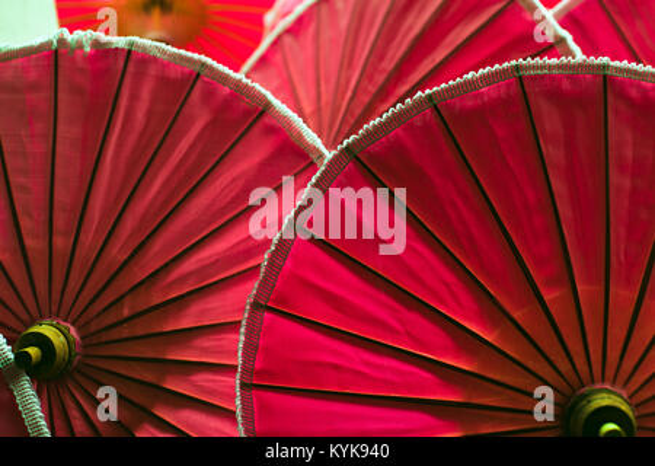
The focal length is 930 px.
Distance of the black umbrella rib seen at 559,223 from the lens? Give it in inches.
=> approx. 37.9in
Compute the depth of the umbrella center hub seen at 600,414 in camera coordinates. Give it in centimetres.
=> approx. 91.8cm
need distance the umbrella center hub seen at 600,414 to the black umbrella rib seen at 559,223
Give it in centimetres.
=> approx. 19.7cm
